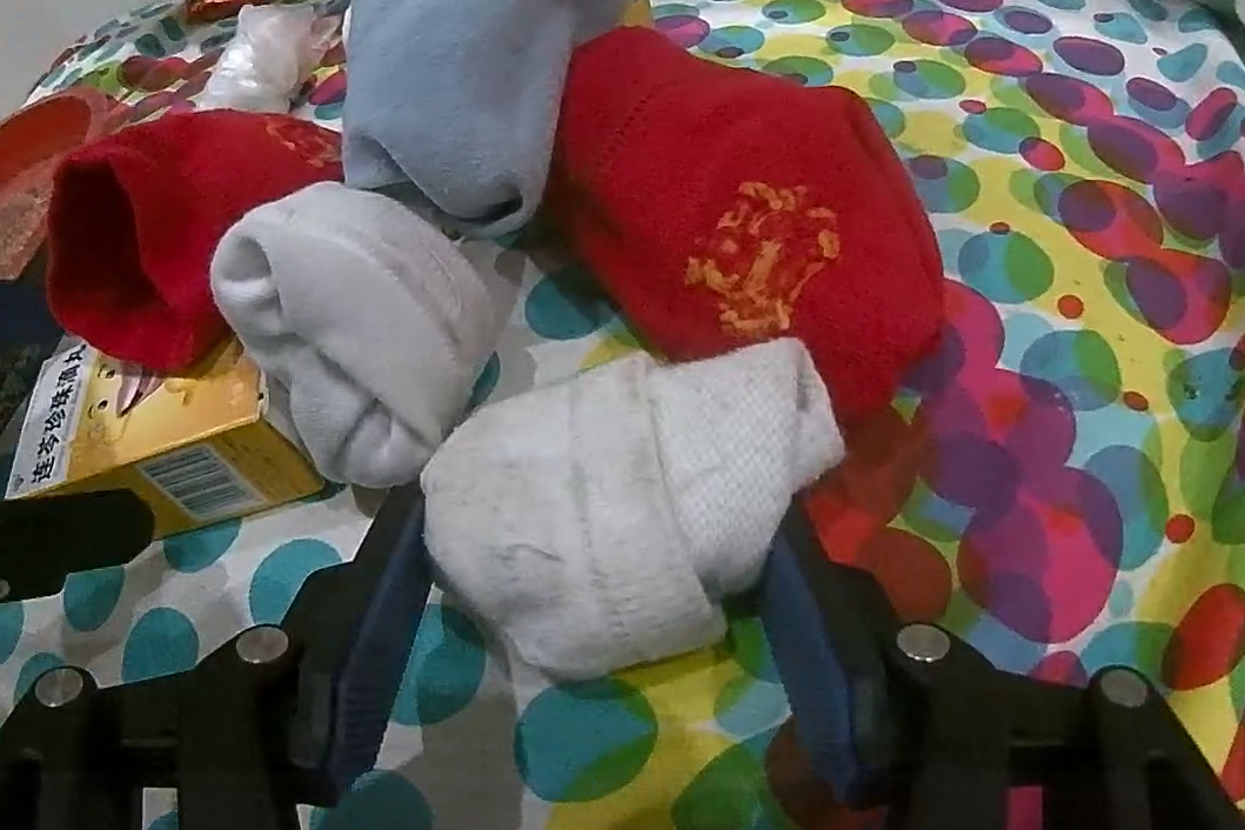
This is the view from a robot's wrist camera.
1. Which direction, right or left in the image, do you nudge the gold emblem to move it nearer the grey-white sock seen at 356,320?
left
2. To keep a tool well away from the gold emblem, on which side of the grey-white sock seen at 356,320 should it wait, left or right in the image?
left
